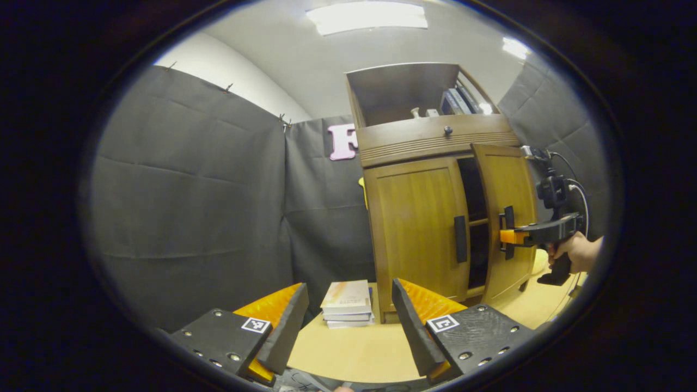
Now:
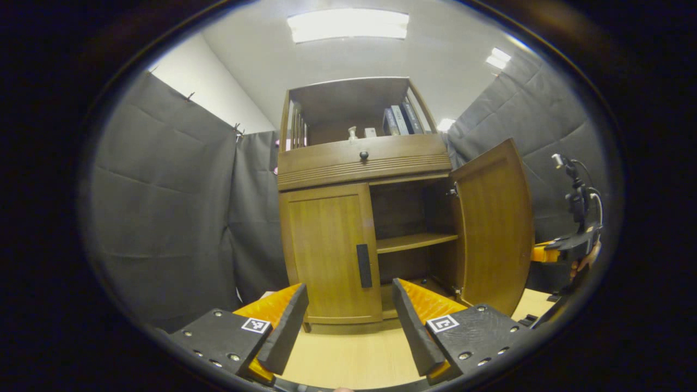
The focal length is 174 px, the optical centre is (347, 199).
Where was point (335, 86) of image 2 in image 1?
[389, 69]
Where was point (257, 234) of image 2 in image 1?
[318, 221]
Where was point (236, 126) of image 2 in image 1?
[281, 116]
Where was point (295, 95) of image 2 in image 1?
[352, 78]
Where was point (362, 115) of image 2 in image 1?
[416, 98]
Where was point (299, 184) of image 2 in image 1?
[385, 160]
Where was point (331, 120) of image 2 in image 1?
[387, 103]
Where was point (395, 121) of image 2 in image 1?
[456, 102]
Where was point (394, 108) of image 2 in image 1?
[452, 90]
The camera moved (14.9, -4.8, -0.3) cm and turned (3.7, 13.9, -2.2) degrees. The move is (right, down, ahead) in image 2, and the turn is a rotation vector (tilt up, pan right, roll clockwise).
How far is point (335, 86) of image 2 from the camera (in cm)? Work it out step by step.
Match in image 1: (389, 69)
Lens distortion: too large to triangulate
Depth by eye ≈ 76.6 cm
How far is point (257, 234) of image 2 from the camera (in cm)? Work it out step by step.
Match in image 1: (318, 221)
Lens distortion: too large to triangulate
Depth by eye ≈ 109.0 cm
